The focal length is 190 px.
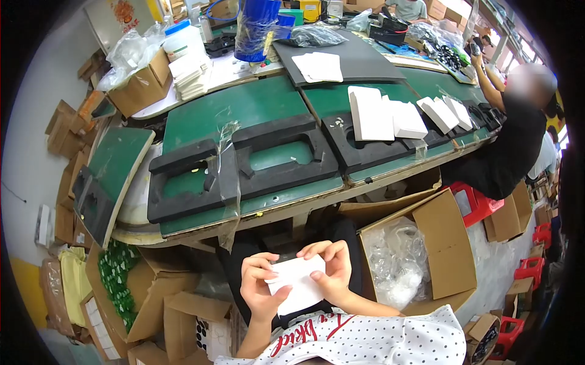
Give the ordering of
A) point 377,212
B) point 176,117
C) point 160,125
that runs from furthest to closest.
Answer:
1. point 377,212
2. point 160,125
3. point 176,117

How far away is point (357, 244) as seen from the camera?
1.894 feet

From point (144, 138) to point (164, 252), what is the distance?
57.2 cm

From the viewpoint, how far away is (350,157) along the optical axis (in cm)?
33.4

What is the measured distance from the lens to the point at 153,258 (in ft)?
2.18

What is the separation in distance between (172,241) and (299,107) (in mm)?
485

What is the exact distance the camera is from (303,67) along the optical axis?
1.487 ft

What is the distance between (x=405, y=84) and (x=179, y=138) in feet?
2.43

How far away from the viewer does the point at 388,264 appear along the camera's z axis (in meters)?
0.83

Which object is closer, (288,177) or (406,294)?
(288,177)

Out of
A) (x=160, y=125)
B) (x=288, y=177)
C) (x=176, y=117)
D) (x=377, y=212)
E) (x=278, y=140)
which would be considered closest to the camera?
(x=288, y=177)

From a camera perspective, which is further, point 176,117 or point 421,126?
point 176,117

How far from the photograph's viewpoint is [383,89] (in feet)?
1.52

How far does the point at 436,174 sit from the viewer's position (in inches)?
36.91

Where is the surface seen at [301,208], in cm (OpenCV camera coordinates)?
(3.3, 4.6, 47.0)

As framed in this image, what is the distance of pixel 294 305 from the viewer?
26.9 cm

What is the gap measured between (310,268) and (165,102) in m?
0.66

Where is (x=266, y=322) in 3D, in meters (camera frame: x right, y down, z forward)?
(-0.034, 0.209, 0.240)

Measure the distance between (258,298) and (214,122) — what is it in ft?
1.35

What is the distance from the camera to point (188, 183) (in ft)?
1.14

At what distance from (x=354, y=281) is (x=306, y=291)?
32.6cm

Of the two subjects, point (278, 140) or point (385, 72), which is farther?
point (385, 72)

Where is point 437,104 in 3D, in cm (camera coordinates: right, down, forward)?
(43.9, -25.0, 37.2)
